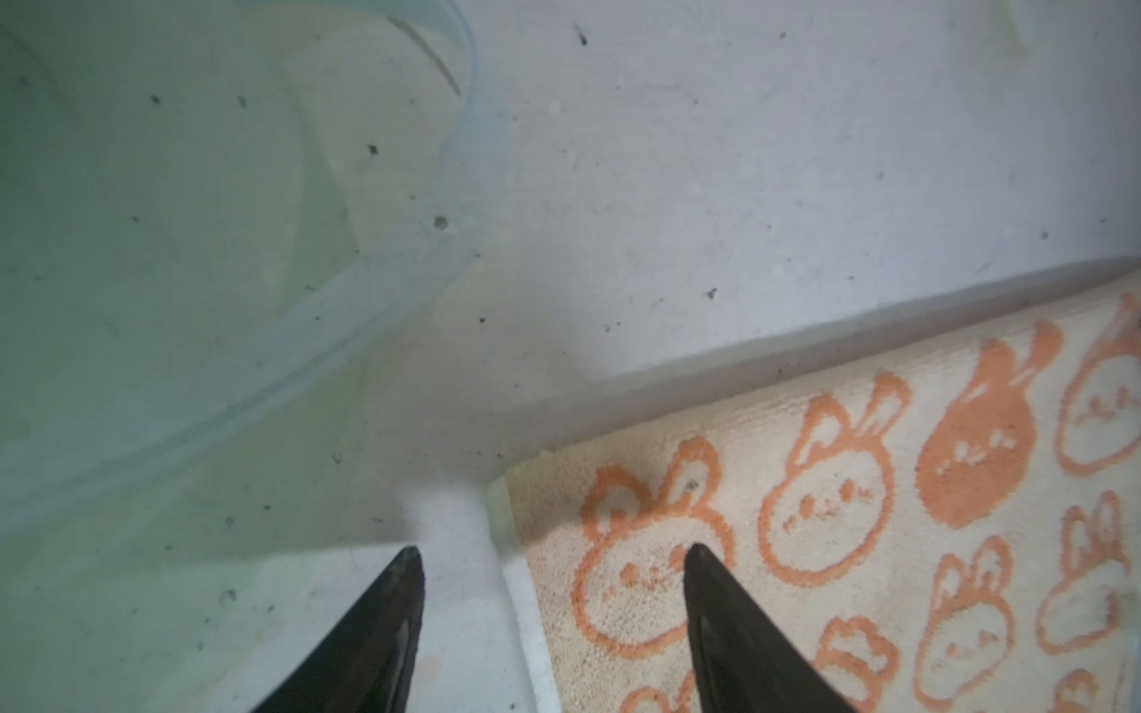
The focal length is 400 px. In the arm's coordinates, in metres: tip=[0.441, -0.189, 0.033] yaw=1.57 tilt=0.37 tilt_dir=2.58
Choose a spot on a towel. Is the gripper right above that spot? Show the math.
Towel: pixel (865, 494)
Where the gripper would land: (540, 531)
Offset right in the picture ≈ 0.106 m
Offset up in the picture ≈ 0.001 m
Picture right, in the arm's axes = (cos(yaw), sin(yaw)) = (cos(1.57), sin(1.57)) = (0.001, 1.000)
Picture up, in the arm's axes = (-sin(yaw), cos(yaw)) = (-1.000, 0.001)
Move = offset right * picture right + offset up * picture up = 0.106 * (0.001, 1.000) + 0.001 * (-1.000, 0.001) = (-0.001, 0.106) m
Goal = tip + move = (0.441, -0.189) + (-0.001, 0.106) = (0.440, -0.083) m
Length of the move = sqrt((-0.001)^2 + 0.106^2) = 0.106 m
Lined up (within 0.02 m)? 0.106 >= 0.02, so no
